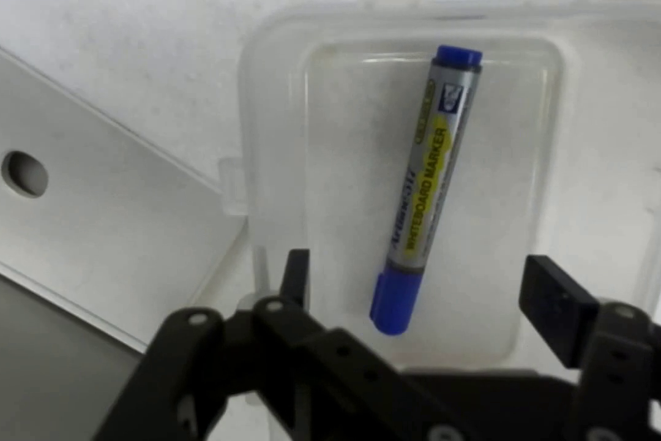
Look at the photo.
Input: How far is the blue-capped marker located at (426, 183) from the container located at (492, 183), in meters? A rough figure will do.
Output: ~0.04 metres
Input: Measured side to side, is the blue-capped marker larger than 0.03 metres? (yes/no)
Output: no
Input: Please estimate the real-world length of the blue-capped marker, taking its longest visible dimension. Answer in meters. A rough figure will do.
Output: ~0.13 metres
